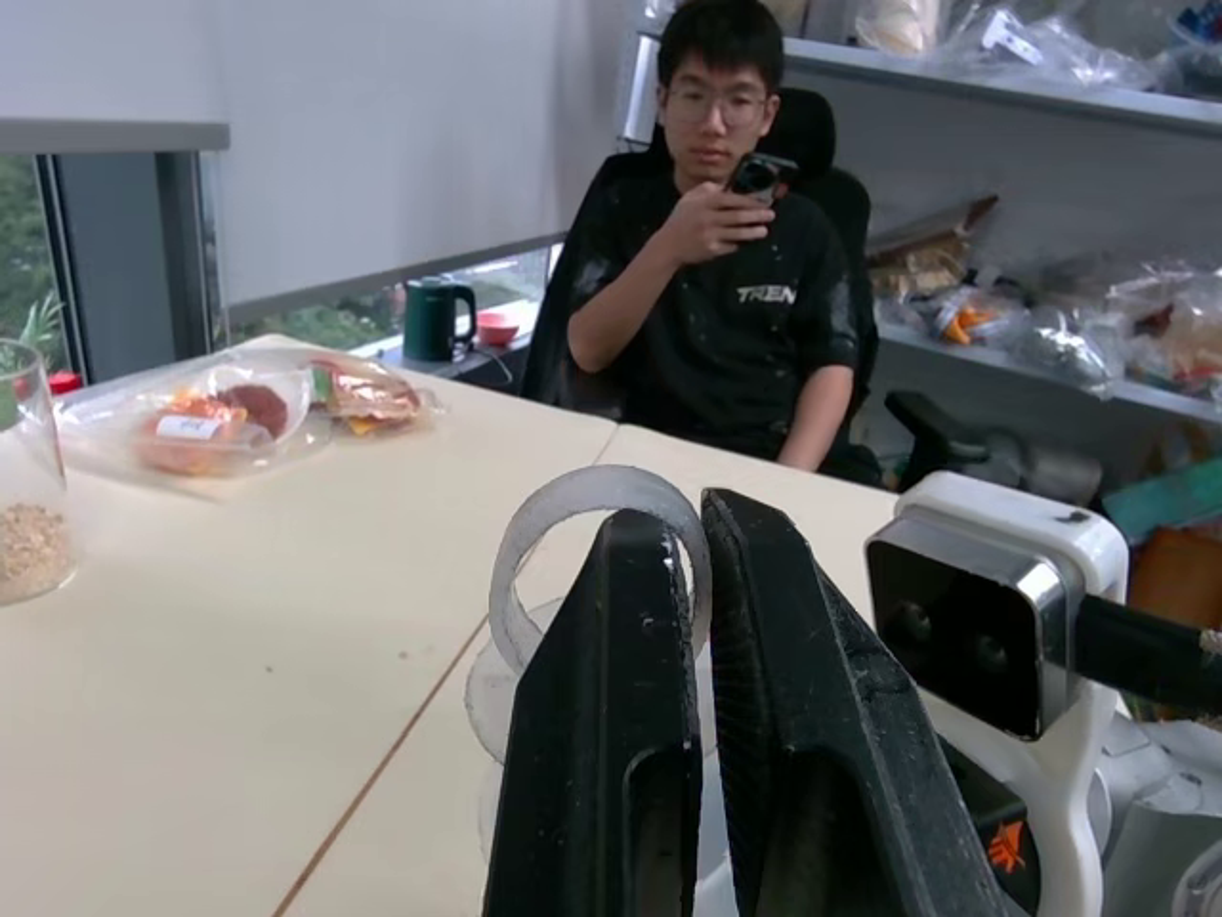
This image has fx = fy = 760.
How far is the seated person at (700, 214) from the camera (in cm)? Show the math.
Real size ~ 38.3 cm
Edge pixels: (590, 185), (842, 252)
Size in the image = sqrt((842 - 590)**2 + (252 - 185)**2) = 261 px
Depth = focal length * real size / size in the image = 760 * 38.3 / 261 = 111.5 cm
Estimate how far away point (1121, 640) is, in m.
0.136
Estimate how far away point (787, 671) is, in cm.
6.4
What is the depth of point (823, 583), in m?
0.079
